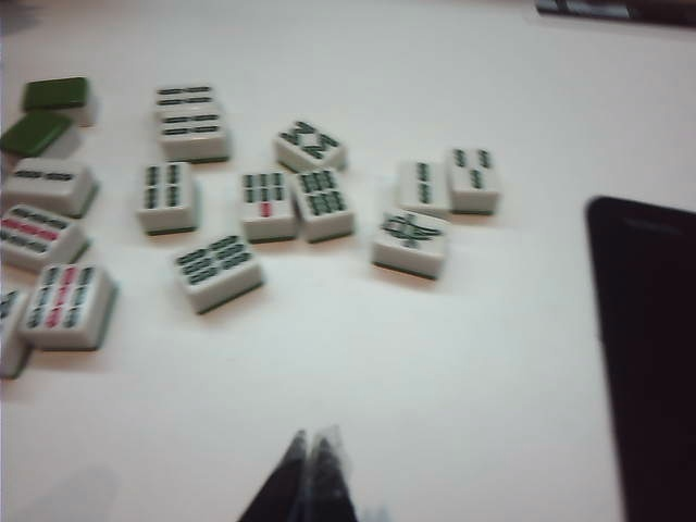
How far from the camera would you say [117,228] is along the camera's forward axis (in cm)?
31.6

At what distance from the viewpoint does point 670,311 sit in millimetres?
293

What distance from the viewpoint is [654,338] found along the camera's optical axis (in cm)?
28.1

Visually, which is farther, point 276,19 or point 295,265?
point 276,19

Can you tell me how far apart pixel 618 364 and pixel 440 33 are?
34.7cm

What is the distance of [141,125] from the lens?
1.245 ft

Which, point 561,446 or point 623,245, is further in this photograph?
point 623,245

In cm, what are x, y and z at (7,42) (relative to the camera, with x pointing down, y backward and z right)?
(-19.7, -44.0, -31.4)

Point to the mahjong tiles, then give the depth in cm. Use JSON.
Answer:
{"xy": [270, 203], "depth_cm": 30.6}

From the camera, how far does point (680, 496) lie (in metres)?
0.229

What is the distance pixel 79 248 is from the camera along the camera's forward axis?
29.8 cm

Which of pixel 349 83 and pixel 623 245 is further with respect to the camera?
pixel 349 83

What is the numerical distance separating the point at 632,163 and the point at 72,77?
16.83 inches

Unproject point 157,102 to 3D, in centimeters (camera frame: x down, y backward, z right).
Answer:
(-11.6, -36.1, -14.6)

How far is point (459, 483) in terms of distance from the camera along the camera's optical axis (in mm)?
231

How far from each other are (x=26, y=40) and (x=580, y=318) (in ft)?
1.676

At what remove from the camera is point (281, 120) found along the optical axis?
0.389m
